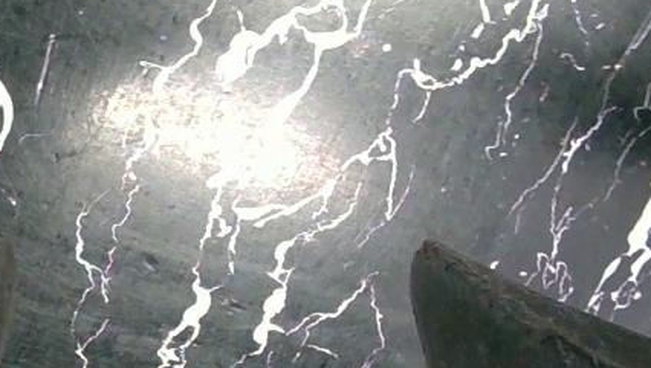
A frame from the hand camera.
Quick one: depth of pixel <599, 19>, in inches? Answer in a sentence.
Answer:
Along the camera's viewing axis, pixel <599, 19> is 11.2 in out.
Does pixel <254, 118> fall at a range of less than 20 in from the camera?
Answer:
Yes
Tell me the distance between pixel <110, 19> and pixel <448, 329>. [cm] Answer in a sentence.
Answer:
The 3D distance between pixel <110, 19> and pixel <448, 329> comes to 15.5 cm.
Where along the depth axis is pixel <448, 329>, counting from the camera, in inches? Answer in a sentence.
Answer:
From where the picture was taken, pixel <448, 329> is about 5.2 in away.
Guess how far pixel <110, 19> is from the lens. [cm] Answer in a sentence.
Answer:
In this image, the depth of pixel <110, 19> is roughly 21.9 cm.
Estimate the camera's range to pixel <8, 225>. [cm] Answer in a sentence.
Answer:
Pixel <8, 225> appears at a camera distance of 23.5 cm.
